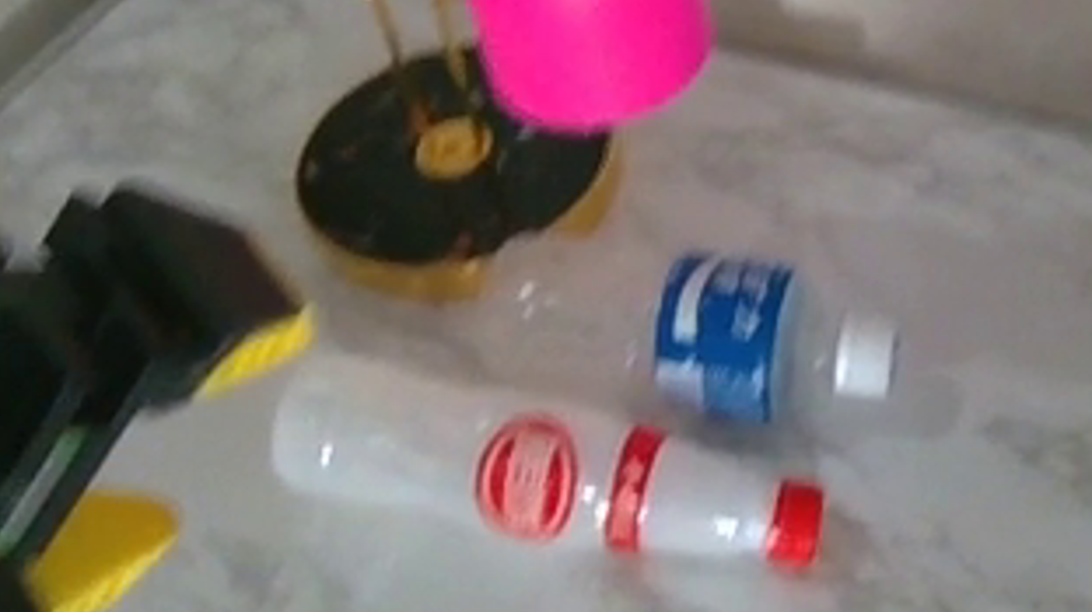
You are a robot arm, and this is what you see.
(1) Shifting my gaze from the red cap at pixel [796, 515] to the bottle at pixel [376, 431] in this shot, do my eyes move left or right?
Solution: Left.
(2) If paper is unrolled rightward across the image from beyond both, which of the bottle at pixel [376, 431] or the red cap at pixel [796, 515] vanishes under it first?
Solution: The bottle.
